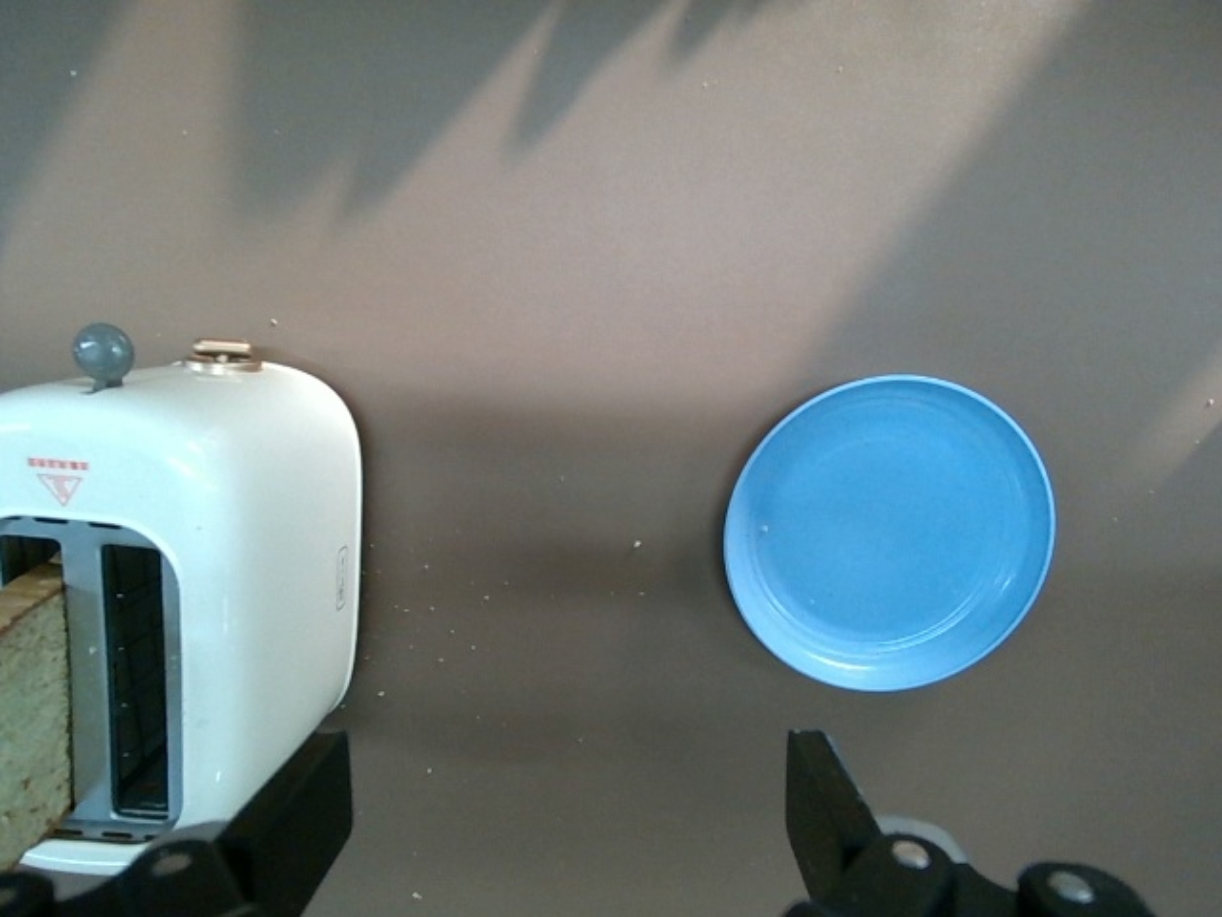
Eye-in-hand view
In a right-to-left scan of the image, is the white toaster near (230, 554) met before or after the midpoint? after
Suppose someone pokes the bread slice near (29, 709) so it slides right in the picture; does it go away from the centre or toward the centre of the frame? toward the centre
Using only one horizontal arrow key, which one, right or left, walks a crosshair from the white toaster near (230, 554) onto the bread slice near (29, 709)? left
If detections are sorted by top-left-origin y in ascending order, which comes first, the bread slice near (29, 709) or the white toaster near (230, 554)? the white toaster
